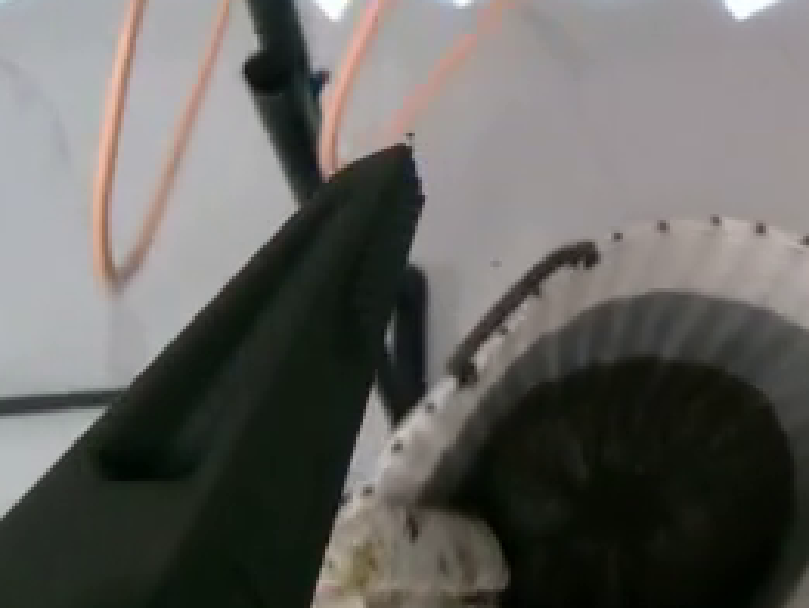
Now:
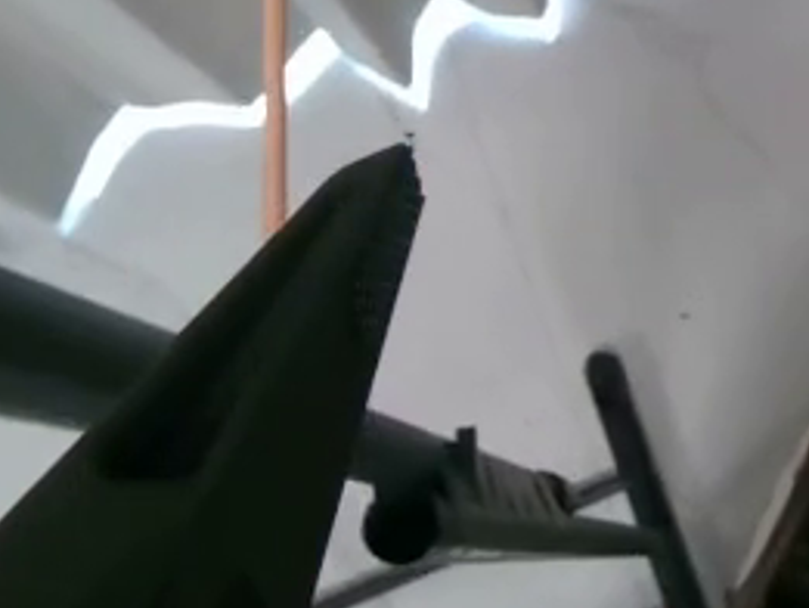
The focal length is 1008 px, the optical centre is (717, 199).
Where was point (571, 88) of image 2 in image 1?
[466, 52]
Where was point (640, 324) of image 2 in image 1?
[456, 258]
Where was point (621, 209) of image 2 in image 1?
[472, 158]
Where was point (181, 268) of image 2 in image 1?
[69, 77]
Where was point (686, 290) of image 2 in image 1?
[503, 238]
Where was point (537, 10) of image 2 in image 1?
out of view
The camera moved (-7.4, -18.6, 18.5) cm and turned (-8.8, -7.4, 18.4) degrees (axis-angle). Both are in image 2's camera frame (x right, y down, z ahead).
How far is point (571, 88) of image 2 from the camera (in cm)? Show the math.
Same point in image 1: (466, 52)
Lens distortion: small
Without the rotation = (466, 52) rotated by (8.8, 7.4, -18.4) degrees = (536, -35)
Parallax in y = -35 − 88 = -123 px
Pixels from centre = -35 − 199 = -234 px
Depth = (focal length × move down − pixels from centre × move ahead) / parallax = (1008 × (-18.6) − (-234) × 18.5) / (-123) = (-18748.8 − (-4329)) / (-123) = -14419.8 / (-123) = 117.2 cm
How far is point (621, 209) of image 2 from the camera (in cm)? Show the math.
Same point in image 1: (472, 158)
Lens distortion: small
Without the rotation = (472, 158) rotated by (8.8, 7.4, -18.4) degrees = (577, 65)
Parallax in y = 65 − 209 = -144 px
Pixels from centre = 65 − 199 = -134 px
Depth = (focal length × move down − pixels from centre × move ahead) / parallax = (1008 × (-18.6) − (-134) × 18.5) / (-144) = (-18748.8 − (-2479)) / (-144) = -16269.8 / (-144) = 113.0 cm
